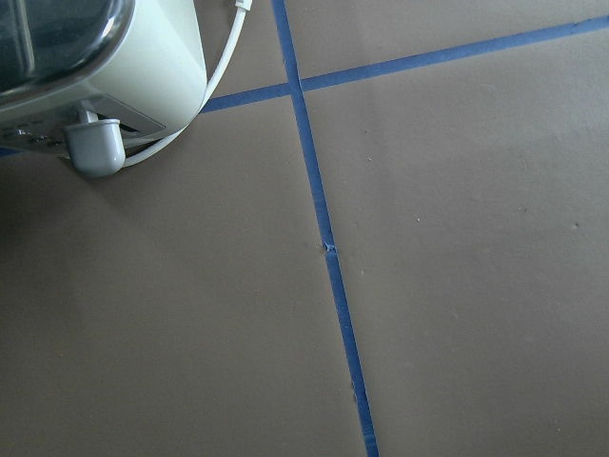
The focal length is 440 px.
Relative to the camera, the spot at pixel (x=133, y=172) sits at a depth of 357 millimeters.
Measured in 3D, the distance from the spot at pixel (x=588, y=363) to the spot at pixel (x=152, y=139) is 402 millimeters.
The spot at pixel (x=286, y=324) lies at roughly 369 millimeters from the camera.
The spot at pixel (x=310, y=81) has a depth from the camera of 355 millimeters.
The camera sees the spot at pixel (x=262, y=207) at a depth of 362 millimeters.
